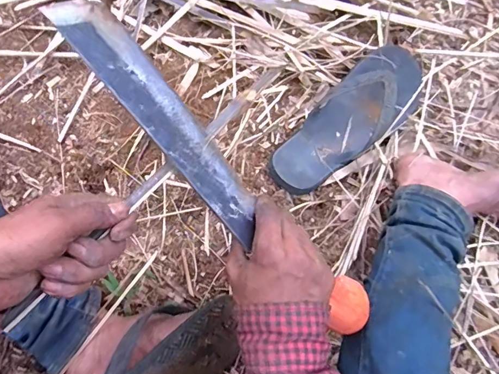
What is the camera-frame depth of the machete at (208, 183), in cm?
33.7
